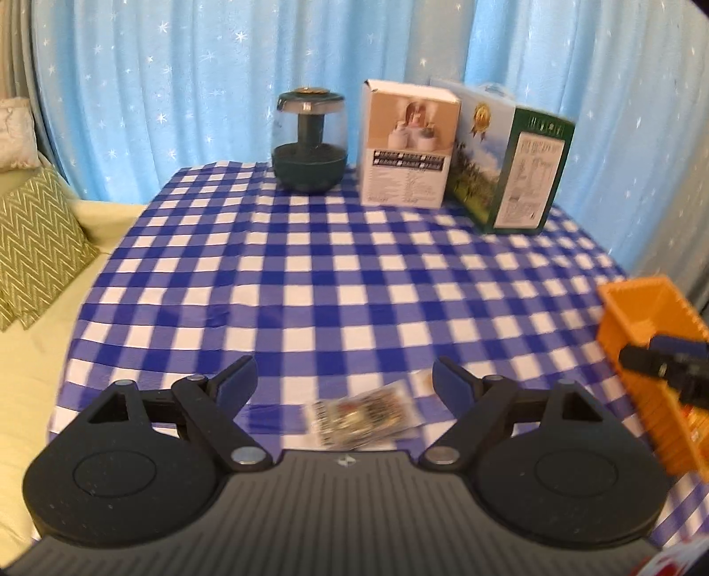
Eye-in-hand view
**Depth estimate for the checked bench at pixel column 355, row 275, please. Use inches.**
approx. 14.8 inches

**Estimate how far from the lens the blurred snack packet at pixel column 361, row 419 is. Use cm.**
approx. 22.7 centimetres

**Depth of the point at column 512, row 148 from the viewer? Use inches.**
approx. 14.8 inches

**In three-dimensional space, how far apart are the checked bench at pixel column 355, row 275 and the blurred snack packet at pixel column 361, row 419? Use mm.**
approx. 183 millimetres

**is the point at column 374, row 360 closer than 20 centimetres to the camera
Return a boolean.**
false

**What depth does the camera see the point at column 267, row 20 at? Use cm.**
approx. 55.8 centimetres

